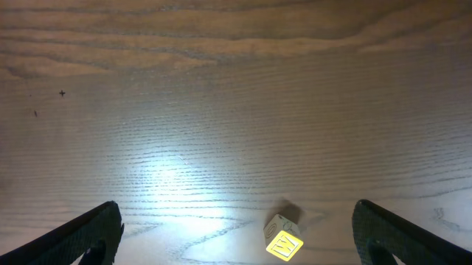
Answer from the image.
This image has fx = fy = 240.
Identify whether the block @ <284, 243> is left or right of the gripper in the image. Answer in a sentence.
In this image, the block @ <284, 243> sits on the gripper's right.
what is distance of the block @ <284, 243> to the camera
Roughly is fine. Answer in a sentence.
In this image, the depth of the block @ <284, 243> is roughly 25 centimetres.
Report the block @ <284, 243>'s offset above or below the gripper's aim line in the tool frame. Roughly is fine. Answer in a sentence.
Looking through the wrist camera, the vertical separation between the gripper's forward line and the block @ <284, 243> is 14 centimetres down.
